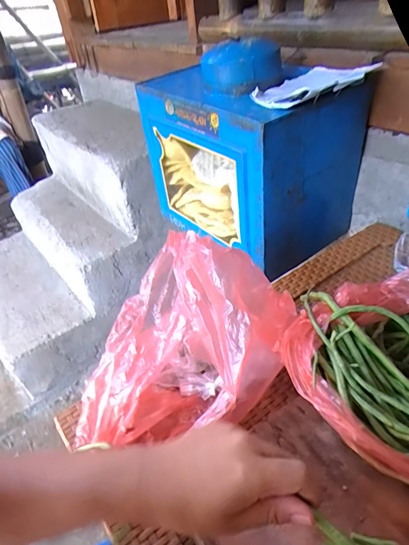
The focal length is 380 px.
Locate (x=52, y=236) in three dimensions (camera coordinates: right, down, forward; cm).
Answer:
(-59.3, -13.9, 148.2)

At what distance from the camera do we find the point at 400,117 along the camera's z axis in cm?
79.3

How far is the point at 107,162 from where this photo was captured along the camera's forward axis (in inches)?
49.09

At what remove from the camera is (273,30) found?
37.36 inches

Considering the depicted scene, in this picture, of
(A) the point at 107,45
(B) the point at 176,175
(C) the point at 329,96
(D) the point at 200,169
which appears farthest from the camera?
(A) the point at 107,45

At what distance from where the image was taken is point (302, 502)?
0.966 feet

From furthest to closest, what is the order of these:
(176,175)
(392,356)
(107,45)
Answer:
(107,45) → (176,175) → (392,356)

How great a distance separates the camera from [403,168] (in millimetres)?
836

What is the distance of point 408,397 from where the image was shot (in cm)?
42.8

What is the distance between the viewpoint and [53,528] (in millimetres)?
340

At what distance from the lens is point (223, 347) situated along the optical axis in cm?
45.1

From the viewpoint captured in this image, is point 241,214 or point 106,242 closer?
point 241,214

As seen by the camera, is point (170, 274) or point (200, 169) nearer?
point (170, 274)

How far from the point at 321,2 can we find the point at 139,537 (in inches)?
41.64

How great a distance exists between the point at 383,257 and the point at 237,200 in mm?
337

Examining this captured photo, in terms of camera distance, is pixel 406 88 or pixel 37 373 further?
pixel 37 373

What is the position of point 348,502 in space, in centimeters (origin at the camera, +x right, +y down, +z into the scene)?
(15.7, 25.1, 41.5)

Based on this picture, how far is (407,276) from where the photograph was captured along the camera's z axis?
499 mm

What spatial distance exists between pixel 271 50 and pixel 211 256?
506 millimetres

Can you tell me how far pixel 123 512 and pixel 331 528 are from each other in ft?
0.539

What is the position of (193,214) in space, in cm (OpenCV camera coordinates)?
(-3.1, -15.6, 102.1)

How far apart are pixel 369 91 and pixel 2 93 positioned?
1.989m

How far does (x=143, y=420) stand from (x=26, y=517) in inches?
6.35
